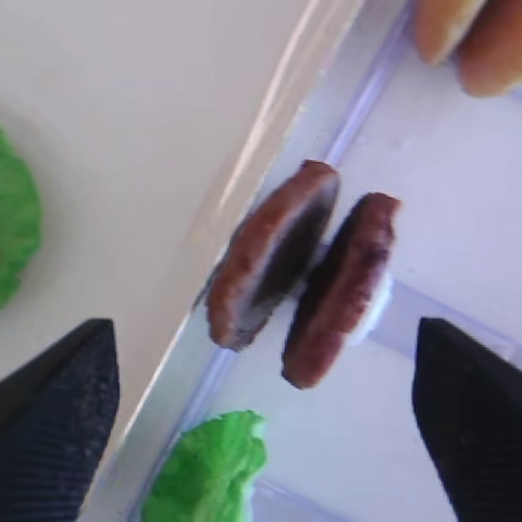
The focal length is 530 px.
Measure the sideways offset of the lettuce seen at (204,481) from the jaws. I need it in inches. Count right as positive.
-1.1
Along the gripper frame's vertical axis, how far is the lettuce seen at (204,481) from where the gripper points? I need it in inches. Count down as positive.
5.1
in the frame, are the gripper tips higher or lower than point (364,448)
higher
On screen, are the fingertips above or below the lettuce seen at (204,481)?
above
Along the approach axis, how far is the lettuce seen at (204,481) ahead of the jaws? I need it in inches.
3.6
